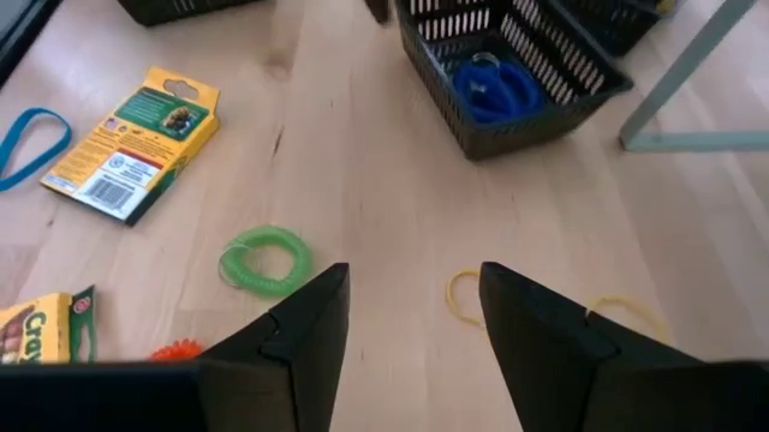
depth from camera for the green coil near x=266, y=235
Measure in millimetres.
It's roughly 243 mm from the lens.
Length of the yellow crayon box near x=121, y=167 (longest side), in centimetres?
Around 11.4 cm, longest side.
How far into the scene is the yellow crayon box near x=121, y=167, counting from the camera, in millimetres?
Somewhere near 259 mm.
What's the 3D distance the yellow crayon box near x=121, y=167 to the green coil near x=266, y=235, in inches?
approx 4.4 in
